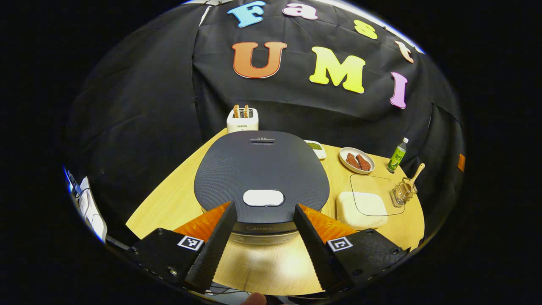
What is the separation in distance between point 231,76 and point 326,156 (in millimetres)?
702

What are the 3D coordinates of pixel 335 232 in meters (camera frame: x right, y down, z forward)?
(0.054, 0.072, 0.084)

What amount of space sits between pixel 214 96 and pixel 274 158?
2.391 feet

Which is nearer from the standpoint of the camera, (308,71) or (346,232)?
(346,232)

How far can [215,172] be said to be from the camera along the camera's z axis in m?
0.19

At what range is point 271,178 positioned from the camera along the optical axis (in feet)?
0.63

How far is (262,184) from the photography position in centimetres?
18.1

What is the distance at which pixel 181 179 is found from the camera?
0.38m

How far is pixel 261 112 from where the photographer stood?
2.390 ft

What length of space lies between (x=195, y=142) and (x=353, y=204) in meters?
0.97

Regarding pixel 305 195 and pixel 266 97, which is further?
pixel 266 97

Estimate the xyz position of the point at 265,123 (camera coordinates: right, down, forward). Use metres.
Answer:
(-0.023, -0.204, 0.756)

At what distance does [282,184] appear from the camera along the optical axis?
183mm

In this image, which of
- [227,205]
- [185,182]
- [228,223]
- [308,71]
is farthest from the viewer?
[308,71]

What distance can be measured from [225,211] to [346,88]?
2.675 feet

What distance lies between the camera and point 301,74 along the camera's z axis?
591 millimetres

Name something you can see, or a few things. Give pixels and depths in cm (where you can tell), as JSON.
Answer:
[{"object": "chopstick holder", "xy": [403, 191]}, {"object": "closed rice cooker", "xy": [261, 178], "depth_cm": 19.1}]

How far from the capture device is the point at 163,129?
58.9 cm
